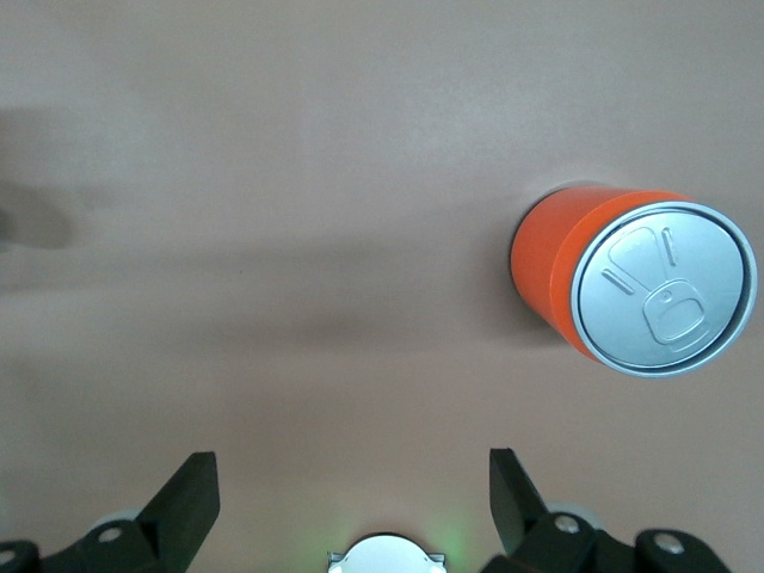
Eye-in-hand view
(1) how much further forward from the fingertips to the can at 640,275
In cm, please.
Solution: 24.8 centimeters
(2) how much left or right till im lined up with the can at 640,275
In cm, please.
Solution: 24.0 centimeters to the right
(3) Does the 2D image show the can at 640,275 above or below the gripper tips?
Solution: above
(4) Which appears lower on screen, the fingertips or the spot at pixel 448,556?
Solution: the spot at pixel 448,556
